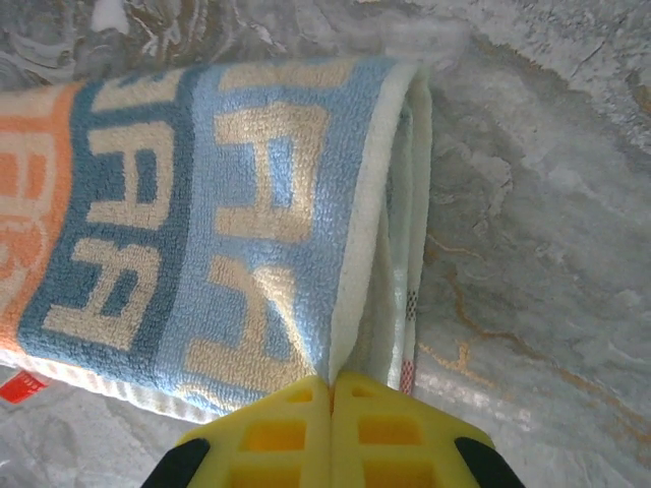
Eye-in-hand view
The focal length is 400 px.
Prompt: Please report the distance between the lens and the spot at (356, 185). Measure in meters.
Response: Looking through the camera, the spot at (356, 185) is about 0.097 m away.

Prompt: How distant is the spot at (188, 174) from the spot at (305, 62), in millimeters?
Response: Taking depth into account, the spot at (305, 62) and the spot at (188, 174) are 51 mm apart.

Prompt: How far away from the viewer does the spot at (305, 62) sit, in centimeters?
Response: From the lens, the spot at (305, 62) is about 11.5 cm away.

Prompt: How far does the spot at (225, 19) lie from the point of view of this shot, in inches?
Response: The estimated depth of the spot at (225, 19) from the camera is 5.7 in.

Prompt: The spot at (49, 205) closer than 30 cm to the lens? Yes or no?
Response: yes

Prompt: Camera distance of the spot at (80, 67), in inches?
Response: The spot at (80, 67) is at a depth of 6.9 in.

